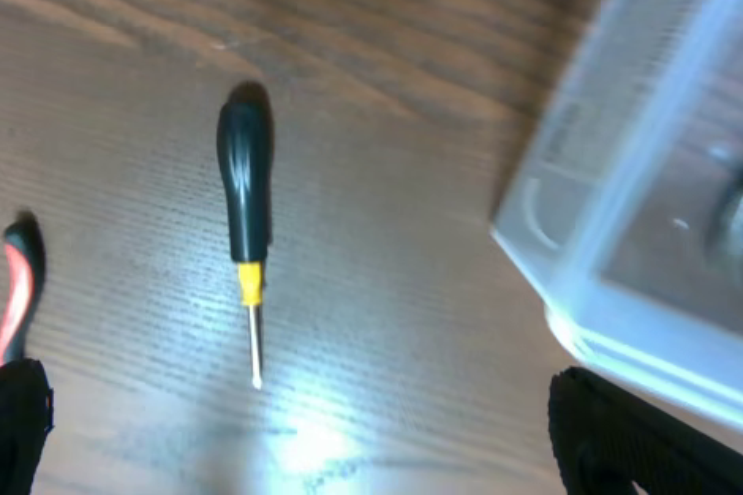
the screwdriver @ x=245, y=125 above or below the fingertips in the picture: above
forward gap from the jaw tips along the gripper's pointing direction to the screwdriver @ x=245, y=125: 6.2 inches
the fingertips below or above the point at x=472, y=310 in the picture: below
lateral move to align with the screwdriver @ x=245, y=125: left: 1.0 inches
